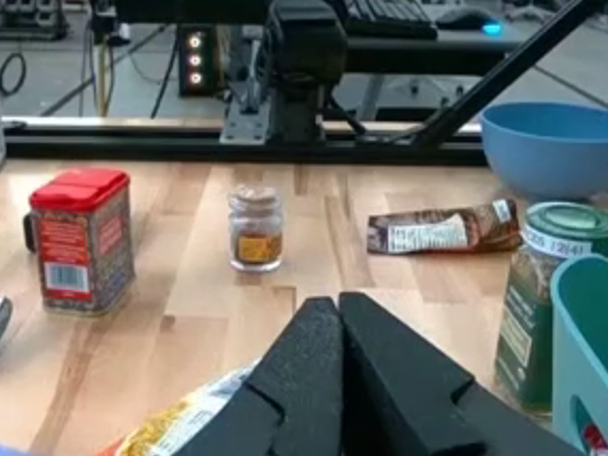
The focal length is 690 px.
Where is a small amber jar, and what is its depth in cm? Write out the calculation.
Position in the image: (254, 203)
Edges: (256, 186), (256, 271)
Apparent span = 271 − 186 = 85 px
True span ≈ 6.4 cm
Distance from the camera = focal length × true span ÷ apparent span = 690 × 6.4 ÷ 85 = 52.0 cm
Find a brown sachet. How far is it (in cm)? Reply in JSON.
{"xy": [468, 229], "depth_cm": 55.2}
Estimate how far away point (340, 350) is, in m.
0.084
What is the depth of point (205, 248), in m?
0.558
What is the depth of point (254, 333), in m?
0.438
